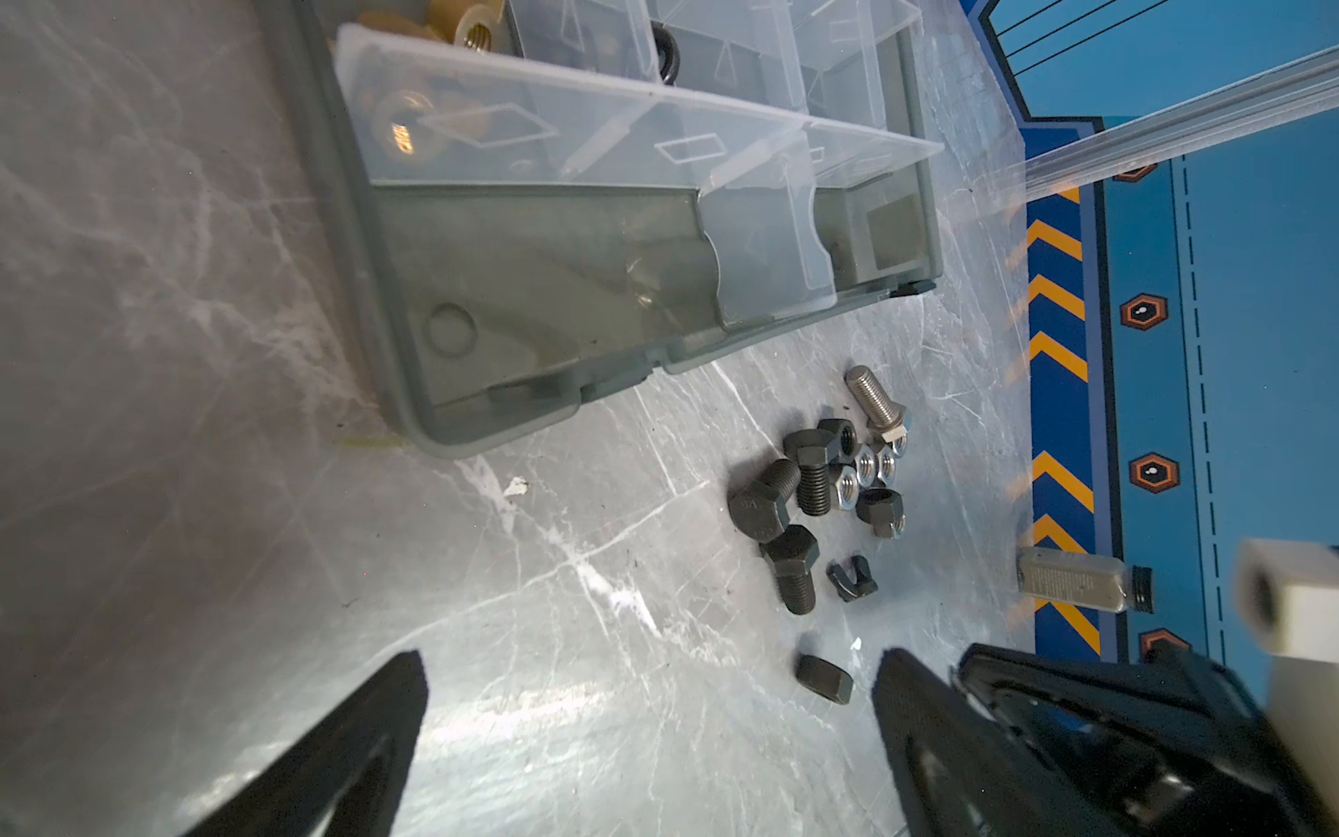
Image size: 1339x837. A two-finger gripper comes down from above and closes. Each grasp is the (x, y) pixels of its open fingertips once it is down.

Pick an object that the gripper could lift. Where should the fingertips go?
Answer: [[720, 551], [773, 481]]

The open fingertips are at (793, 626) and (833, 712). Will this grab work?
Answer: Yes

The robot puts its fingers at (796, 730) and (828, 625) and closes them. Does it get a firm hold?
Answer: Yes

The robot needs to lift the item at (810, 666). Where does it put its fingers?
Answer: [[801, 711], [823, 641]]

